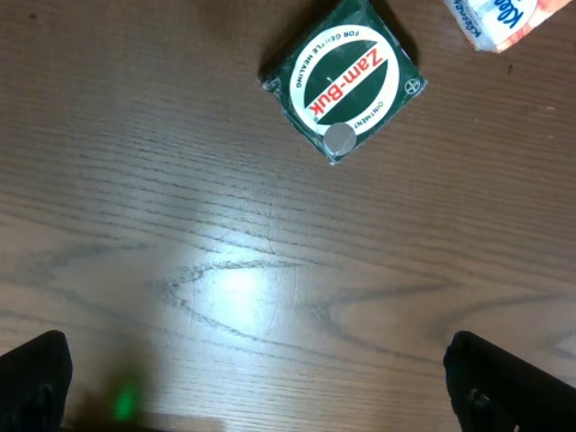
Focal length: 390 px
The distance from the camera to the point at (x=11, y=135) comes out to 214 millimeters.
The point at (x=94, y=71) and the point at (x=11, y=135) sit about 65 millimeters from each other.
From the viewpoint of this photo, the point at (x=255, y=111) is 225 millimeters away.
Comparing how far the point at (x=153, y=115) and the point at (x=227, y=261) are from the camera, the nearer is the point at (x=153, y=115).
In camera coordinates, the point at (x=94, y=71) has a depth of 205 millimeters.
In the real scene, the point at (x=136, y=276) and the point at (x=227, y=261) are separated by 65 millimeters, point to point.
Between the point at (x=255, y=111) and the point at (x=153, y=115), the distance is 59 millimeters.
